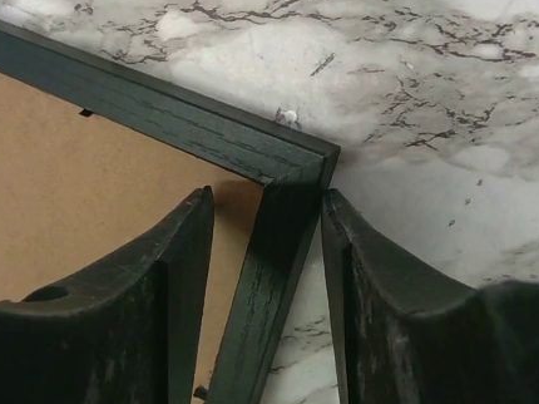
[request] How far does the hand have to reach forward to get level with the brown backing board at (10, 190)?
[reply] about 2.9 centimeters
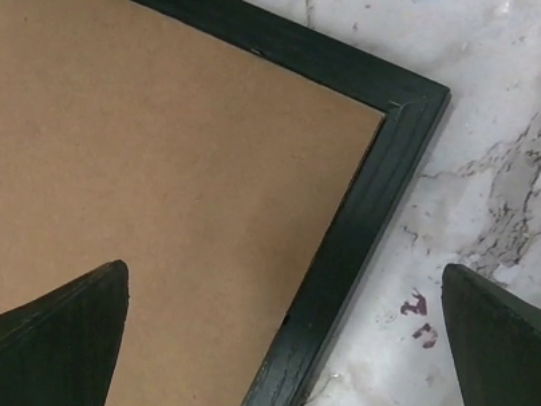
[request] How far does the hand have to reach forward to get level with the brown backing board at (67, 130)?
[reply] about 9.0 centimeters
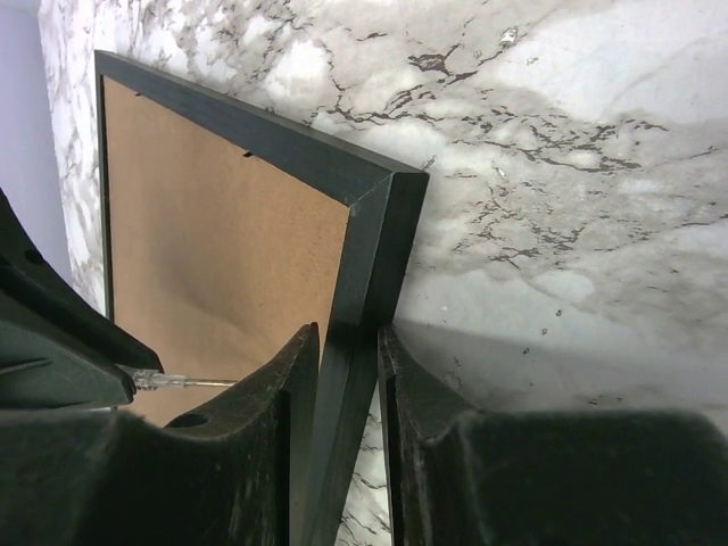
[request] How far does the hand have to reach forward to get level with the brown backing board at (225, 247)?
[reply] about 6.9 centimeters
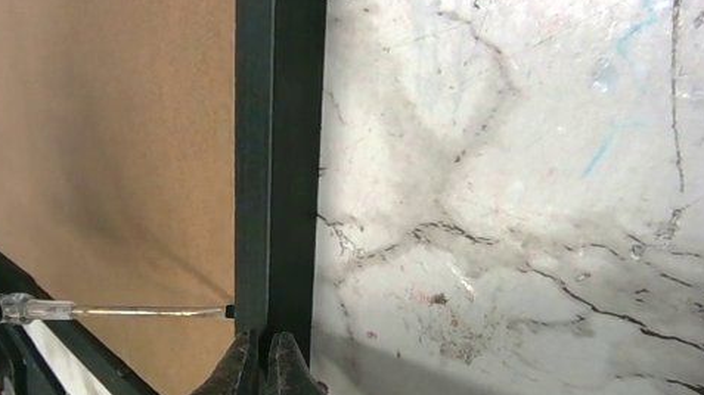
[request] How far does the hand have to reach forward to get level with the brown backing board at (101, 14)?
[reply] about 12.1 centimeters
